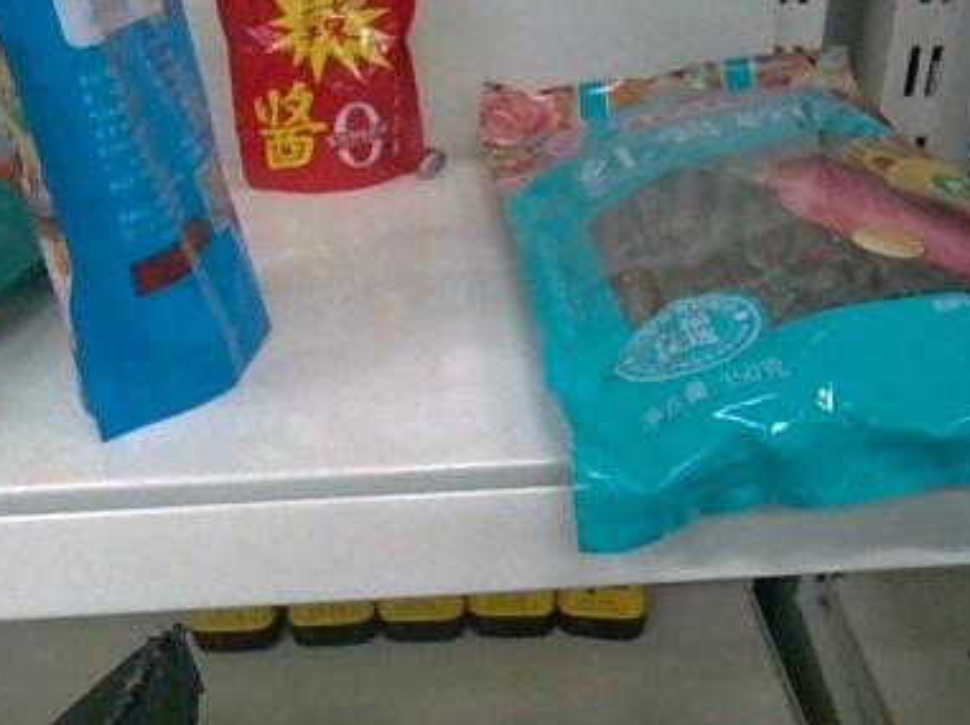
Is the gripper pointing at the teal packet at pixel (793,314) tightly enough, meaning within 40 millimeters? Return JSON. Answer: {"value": false}
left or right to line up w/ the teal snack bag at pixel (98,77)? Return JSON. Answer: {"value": "left"}
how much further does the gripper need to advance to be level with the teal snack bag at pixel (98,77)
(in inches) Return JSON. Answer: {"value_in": 7.7}
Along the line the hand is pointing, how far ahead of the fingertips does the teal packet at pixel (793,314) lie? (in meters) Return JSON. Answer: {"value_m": 0.180}
